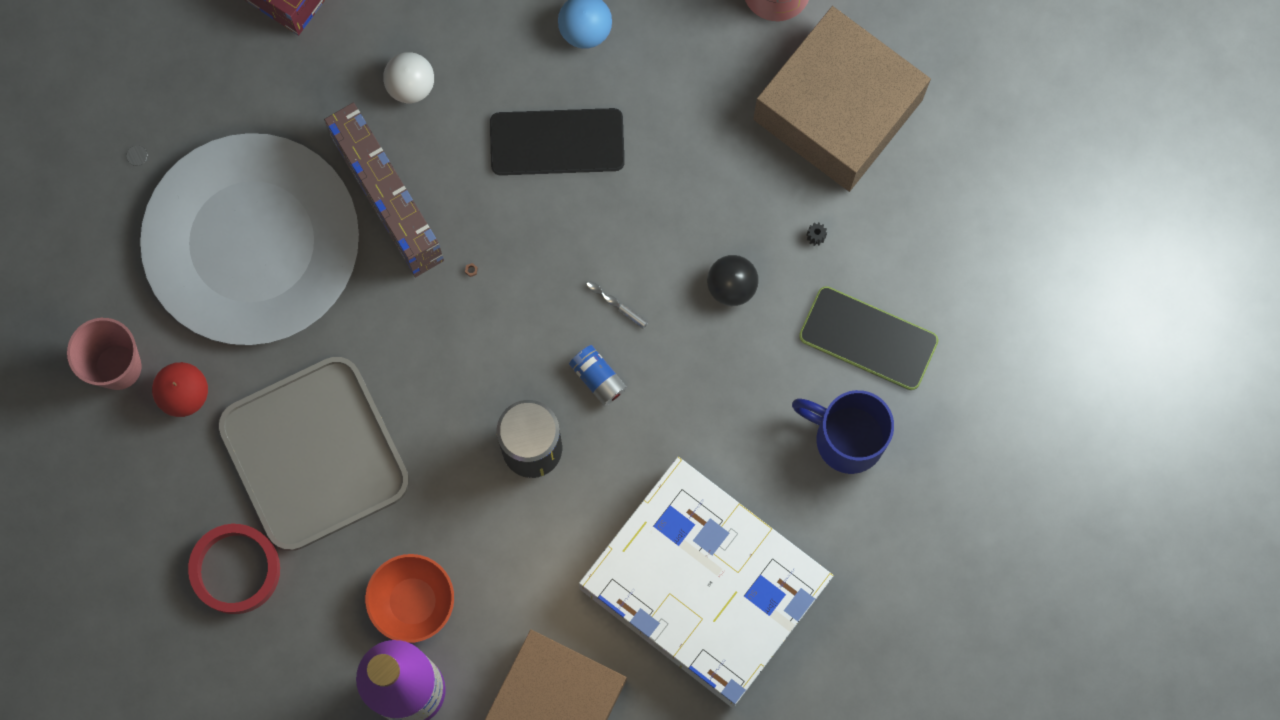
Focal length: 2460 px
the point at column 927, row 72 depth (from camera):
279 centimeters
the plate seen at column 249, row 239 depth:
274 centimeters
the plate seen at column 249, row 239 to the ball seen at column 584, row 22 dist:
44 centimeters
